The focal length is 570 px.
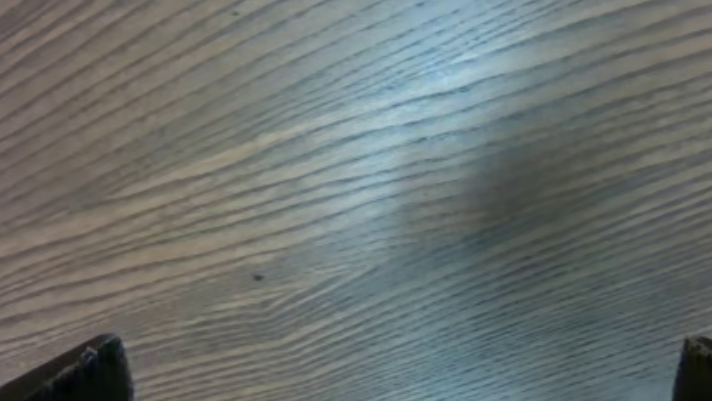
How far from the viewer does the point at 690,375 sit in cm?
8.9

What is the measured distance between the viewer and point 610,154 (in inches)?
9.06

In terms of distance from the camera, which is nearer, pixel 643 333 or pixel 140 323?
pixel 643 333

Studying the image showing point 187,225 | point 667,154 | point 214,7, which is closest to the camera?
point 667,154

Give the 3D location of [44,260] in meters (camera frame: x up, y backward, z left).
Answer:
(-0.029, -0.297, 0.155)

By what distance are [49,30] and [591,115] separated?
0.836ft

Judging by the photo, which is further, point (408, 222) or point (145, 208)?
point (145, 208)

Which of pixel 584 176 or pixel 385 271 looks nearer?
pixel 584 176

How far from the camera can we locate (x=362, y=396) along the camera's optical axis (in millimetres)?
272

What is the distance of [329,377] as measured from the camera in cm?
27.4

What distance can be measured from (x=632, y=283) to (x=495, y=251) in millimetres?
60

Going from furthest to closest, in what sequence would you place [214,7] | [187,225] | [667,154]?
[187,225]
[214,7]
[667,154]

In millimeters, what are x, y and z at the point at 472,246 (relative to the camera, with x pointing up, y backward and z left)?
(-20, -249, -52)

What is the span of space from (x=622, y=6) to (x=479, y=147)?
0.083 meters

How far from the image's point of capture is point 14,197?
0.969 ft

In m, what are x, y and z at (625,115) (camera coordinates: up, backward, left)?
(0.035, -0.226, -0.113)

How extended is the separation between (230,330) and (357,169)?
101mm

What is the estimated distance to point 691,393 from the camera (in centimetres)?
8.8

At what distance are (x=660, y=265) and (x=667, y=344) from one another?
35mm

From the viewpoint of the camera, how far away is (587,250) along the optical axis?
0.239 m

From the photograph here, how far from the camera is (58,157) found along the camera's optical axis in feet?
0.939

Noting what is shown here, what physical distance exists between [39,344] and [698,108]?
1.093ft

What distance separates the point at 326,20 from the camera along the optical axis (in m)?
0.247
